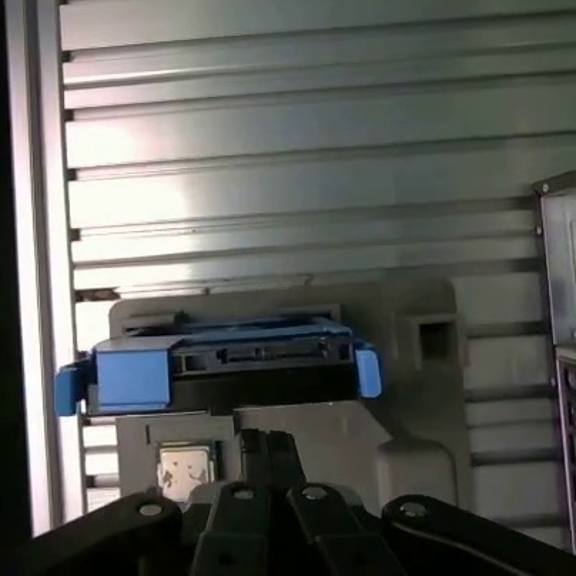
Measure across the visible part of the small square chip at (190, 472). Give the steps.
Real size ≈ 3.4 cm
Opposite edges: (157, 472), (214, 472)
Size in pixels = 214 − 157 = 57 px
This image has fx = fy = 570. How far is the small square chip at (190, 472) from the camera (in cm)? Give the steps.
Depth = focal length × real size ÷ size in pixels = 570 × 3.4 ÷ 57 = 34.0 cm
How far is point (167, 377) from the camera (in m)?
0.20
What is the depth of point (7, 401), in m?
1.19
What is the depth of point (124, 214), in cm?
36.7
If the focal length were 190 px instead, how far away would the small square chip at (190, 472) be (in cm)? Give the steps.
Depth = focal length × real size ÷ size in pixels = 190 × 3.4 ÷ 57 = 11.3 cm
